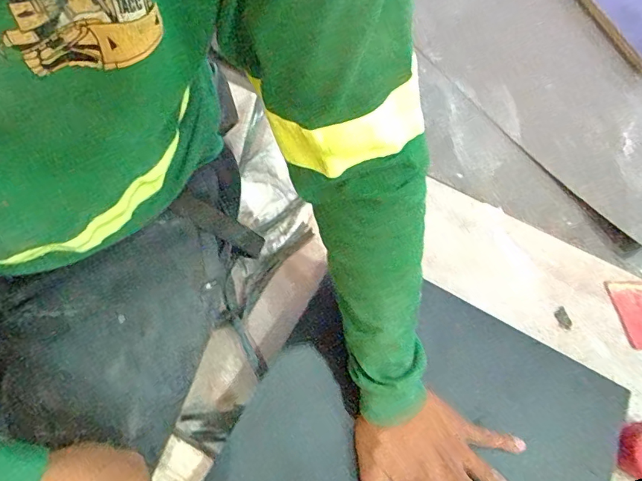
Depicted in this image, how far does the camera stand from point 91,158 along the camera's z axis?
27.5 cm

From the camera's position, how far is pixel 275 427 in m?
0.514

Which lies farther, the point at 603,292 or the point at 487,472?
the point at 603,292

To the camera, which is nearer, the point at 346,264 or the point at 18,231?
the point at 18,231

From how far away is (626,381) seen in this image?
0.576m

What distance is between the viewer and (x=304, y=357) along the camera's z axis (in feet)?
1.778

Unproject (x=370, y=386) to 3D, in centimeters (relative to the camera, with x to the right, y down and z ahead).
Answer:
(4.7, 13.9, 43.7)

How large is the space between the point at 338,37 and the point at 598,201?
0.531m

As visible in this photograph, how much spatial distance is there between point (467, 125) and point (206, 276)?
43.8 centimetres

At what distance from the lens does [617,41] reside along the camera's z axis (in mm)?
709

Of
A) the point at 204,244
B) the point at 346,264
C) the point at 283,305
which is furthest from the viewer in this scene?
the point at 283,305

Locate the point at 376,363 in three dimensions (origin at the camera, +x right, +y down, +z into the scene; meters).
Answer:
(0.051, 0.115, 0.426)

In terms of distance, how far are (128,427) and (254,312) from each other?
0.671 feet

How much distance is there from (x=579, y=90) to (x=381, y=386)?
54.3 centimetres

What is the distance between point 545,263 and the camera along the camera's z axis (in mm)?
603

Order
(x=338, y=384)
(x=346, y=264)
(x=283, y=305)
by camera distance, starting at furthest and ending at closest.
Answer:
1. (x=283, y=305)
2. (x=338, y=384)
3. (x=346, y=264)

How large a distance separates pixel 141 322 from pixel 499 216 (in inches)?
18.37

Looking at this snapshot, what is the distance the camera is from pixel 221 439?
516 millimetres

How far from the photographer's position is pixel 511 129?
66.1cm

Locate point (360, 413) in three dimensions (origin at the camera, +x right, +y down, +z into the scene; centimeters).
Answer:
(4.1, 18.0, 47.5)

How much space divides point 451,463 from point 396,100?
0.371 metres

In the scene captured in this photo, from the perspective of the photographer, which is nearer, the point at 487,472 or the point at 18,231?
the point at 18,231

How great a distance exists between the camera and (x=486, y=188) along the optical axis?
63.3 cm
